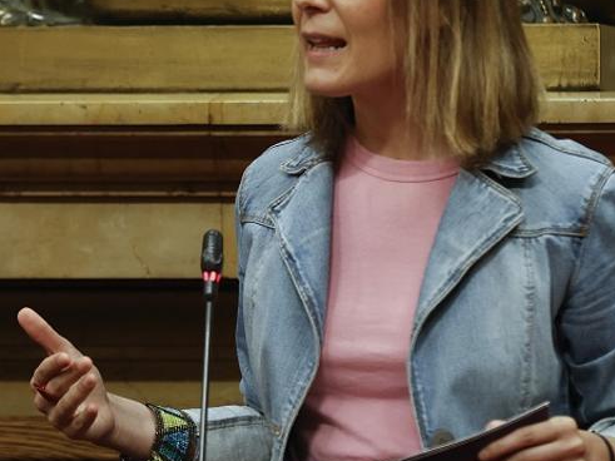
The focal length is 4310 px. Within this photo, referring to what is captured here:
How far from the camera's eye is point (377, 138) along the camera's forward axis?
4253 millimetres

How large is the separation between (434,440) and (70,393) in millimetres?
375

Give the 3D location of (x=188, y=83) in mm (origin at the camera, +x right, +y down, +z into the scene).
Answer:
(-222, -275, 8051)

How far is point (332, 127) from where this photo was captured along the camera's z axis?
14.2 feet

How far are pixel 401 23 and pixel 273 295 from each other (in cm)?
29

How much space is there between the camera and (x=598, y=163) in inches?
161

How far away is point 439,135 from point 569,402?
11.3 inches

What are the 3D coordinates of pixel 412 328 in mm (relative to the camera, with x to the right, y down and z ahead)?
(97, 90, 3974)

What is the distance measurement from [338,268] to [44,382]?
31 centimetres

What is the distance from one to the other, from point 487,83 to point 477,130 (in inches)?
2.1

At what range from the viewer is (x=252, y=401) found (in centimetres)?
442

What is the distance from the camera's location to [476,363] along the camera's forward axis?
155 inches

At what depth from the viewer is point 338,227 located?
4185mm

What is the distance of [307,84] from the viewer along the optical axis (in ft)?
13.7

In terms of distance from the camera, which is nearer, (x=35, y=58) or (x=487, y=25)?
(x=487, y=25)

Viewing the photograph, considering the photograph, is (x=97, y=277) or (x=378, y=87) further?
(x=97, y=277)

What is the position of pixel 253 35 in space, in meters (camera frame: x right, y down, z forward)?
(-0.10, -0.36, 8.04)

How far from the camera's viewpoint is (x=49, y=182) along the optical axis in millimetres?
7592

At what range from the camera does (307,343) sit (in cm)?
407

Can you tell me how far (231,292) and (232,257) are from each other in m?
0.55

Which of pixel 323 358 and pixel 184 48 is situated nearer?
pixel 323 358
